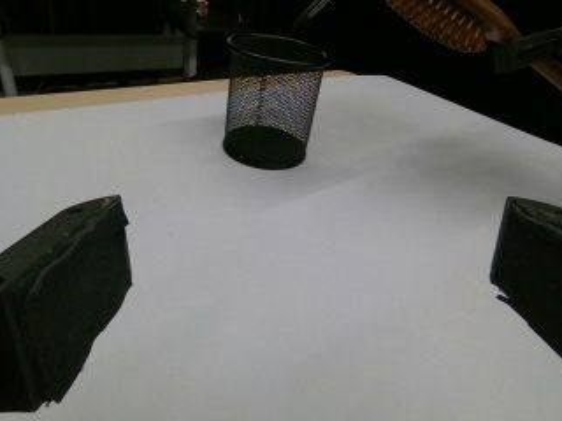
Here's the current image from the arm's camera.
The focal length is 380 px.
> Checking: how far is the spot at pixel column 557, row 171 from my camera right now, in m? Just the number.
0.459
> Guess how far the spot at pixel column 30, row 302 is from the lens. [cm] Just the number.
5.9
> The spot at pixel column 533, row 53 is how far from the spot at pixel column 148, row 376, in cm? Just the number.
37.1
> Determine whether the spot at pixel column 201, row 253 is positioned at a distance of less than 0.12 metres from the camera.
No.
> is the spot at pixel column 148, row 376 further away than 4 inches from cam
Yes.
